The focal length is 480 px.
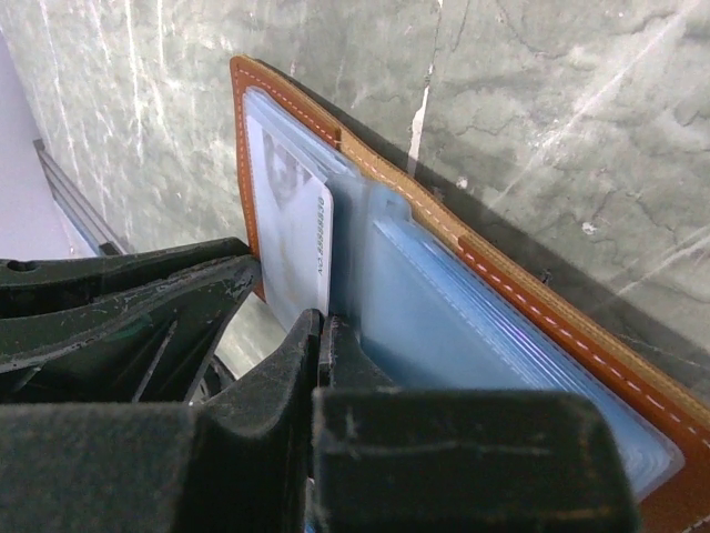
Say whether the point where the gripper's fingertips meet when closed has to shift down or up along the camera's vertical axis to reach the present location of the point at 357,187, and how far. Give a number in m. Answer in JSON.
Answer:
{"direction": "up", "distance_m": 0.038}

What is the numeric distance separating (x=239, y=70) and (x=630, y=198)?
12.3 centimetres

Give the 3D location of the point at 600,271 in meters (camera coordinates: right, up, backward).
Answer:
(0.047, -0.001, -0.092)

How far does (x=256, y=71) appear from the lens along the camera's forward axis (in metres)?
0.145

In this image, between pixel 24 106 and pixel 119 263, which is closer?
pixel 119 263

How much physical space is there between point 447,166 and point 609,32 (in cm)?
4.2

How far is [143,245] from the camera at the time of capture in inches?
13.79

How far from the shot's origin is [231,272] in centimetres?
18.4

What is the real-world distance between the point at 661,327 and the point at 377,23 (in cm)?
8.5

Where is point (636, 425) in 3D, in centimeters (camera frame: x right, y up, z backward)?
(5.0, -2.8, -8.6)

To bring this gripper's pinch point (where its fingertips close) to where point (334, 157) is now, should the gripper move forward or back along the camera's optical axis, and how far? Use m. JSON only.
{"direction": "back", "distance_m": 0.025}

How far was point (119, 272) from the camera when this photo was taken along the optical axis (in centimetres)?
17.1

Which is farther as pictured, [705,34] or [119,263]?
[119,263]

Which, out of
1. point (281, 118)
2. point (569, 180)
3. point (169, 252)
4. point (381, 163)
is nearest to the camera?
point (569, 180)

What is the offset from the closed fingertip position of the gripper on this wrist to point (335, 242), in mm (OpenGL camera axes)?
(3, 25, 15)

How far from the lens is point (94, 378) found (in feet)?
0.524

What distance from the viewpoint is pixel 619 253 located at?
88mm

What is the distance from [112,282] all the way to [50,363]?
0.036 metres

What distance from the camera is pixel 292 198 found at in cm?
14.3

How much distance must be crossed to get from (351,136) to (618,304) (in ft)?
0.237

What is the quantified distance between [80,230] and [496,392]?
578 mm

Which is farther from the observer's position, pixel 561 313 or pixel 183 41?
pixel 183 41

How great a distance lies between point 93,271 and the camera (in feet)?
0.547

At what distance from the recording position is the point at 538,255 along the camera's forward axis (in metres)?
0.101

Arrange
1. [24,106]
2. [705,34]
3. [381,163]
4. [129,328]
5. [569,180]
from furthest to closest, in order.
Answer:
[24,106] → [129,328] → [381,163] → [569,180] → [705,34]

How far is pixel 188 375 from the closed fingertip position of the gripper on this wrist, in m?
0.073

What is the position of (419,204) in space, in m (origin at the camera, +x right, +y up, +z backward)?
(0.015, 0.014, -0.111)
